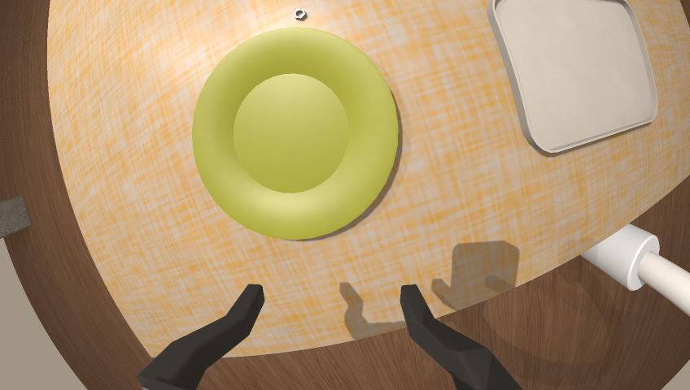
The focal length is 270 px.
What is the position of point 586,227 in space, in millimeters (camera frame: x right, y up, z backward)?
(284, -39, -232)

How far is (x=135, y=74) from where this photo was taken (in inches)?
9.15

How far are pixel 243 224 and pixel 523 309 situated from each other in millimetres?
1234

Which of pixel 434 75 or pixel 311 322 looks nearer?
pixel 434 75

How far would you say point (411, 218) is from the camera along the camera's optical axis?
0.245 meters

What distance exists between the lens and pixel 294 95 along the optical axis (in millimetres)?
225

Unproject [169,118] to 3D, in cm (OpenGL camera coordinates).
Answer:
(-18.6, 8.2, -24.1)

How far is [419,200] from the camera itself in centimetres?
24.1

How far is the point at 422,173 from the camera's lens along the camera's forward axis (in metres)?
0.235

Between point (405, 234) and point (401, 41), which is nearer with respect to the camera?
point (401, 41)

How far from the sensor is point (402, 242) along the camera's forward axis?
0.823 feet

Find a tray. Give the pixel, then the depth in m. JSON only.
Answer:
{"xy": [574, 68], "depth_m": 0.194}

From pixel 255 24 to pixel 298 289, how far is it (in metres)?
0.269

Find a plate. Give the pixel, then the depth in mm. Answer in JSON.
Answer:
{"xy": [294, 133], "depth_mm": 232}

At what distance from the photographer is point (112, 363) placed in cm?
136.8

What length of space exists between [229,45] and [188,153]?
0.116m

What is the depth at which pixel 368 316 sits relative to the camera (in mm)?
272

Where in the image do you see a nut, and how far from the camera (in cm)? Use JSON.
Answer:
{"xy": [299, 11], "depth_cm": 20.9}

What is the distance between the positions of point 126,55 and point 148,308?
1.137 ft

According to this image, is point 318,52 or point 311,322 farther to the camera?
point 311,322
